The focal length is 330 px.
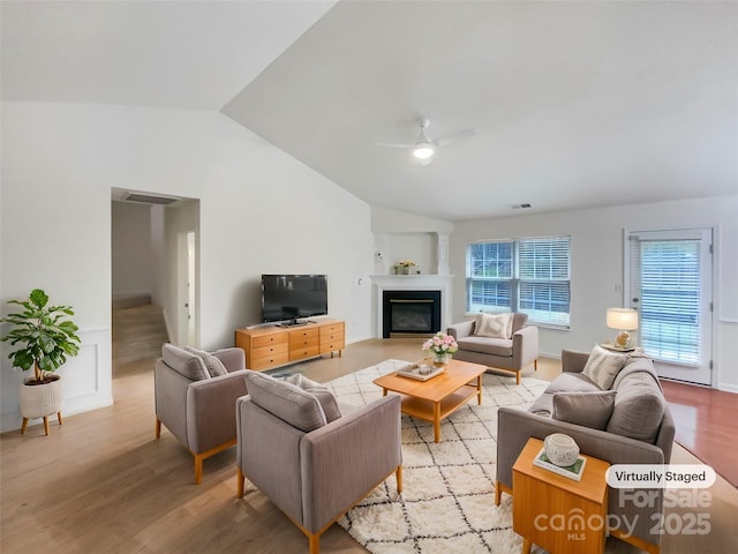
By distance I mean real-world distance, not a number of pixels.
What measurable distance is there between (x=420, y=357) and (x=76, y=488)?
4.33 meters

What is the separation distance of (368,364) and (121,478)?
10.6 ft

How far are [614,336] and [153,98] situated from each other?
676cm

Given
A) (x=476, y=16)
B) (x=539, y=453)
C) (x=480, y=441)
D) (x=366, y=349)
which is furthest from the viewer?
(x=366, y=349)

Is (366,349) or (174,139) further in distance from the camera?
(366,349)

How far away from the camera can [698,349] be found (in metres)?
4.31

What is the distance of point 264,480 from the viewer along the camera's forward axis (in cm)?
193

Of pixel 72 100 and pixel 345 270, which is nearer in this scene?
pixel 72 100

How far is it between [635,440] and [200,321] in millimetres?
4518

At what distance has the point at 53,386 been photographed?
2971mm

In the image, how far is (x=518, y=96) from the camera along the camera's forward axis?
304cm

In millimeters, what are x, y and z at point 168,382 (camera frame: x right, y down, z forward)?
(-1597, 842, 2641)

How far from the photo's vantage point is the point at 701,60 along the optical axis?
7.74ft

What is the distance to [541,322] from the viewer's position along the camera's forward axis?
579 cm

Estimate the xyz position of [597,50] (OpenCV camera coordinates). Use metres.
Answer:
(1.68, -1.67, 2.43)

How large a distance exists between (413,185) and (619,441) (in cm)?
428

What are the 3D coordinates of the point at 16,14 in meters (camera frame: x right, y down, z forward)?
(-2.14, -1.59, 2.01)

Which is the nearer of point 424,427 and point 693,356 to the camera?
point 424,427

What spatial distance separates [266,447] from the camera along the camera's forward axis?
190 centimetres

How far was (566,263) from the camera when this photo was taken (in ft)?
18.1

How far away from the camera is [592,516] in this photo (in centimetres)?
147

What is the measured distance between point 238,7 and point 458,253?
212 inches

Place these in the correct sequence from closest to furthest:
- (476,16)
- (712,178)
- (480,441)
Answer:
(476,16)
(480,441)
(712,178)
